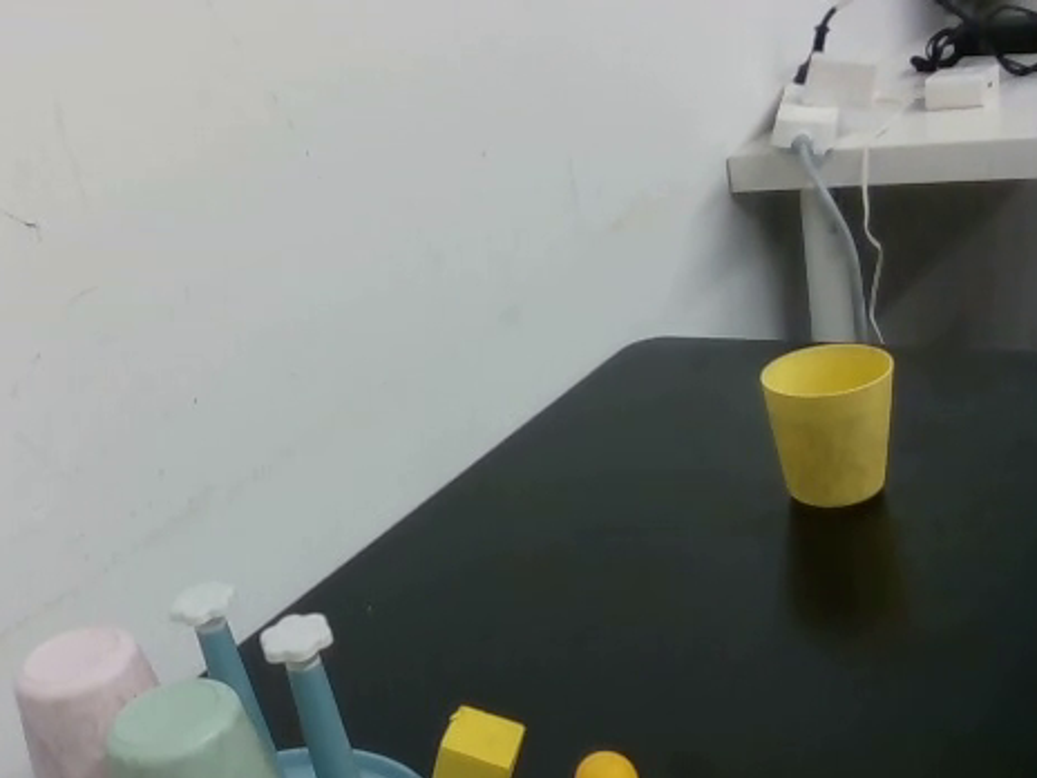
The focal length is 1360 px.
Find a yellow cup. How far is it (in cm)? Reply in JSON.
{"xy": [828, 392], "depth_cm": 89.9}
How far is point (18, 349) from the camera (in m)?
0.74
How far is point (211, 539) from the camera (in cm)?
87.6
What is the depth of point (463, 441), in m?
1.07
